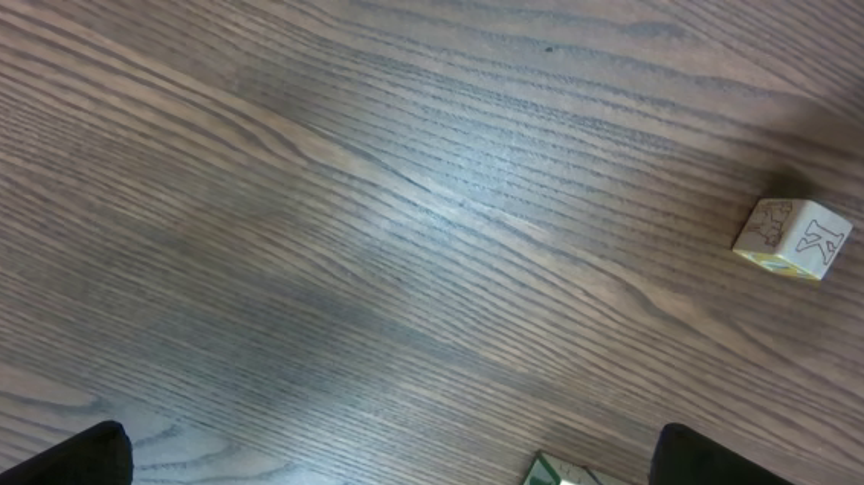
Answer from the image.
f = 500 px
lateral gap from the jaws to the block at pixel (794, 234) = Right 197 millimetres.
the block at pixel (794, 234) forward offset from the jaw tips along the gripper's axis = 150 millimetres.
